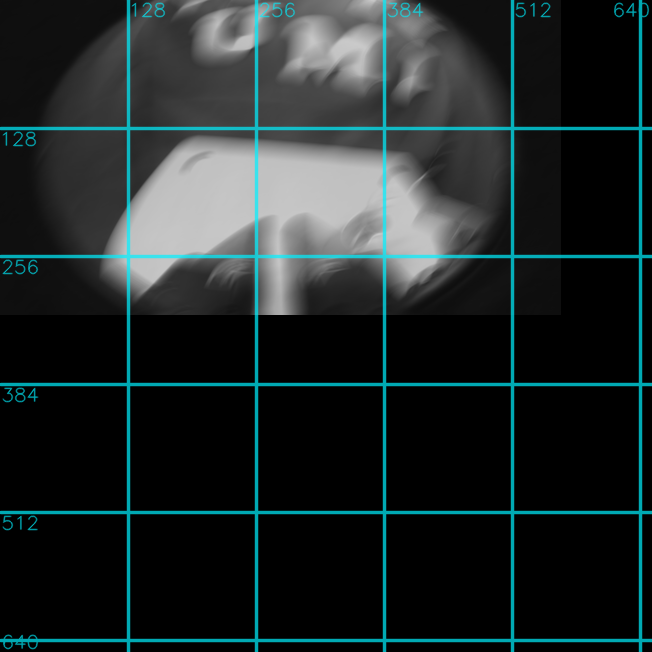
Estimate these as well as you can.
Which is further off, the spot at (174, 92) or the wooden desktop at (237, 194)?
the spot at (174, 92)
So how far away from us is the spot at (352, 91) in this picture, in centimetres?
44.2 cm
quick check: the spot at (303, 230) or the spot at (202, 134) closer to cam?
the spot at (303, 230)
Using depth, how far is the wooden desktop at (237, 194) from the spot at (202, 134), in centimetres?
34.4 cm
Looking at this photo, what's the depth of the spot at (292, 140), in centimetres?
57.0 cm
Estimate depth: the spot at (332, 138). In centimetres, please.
56.2 cm
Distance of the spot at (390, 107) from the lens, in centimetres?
46.3 cm
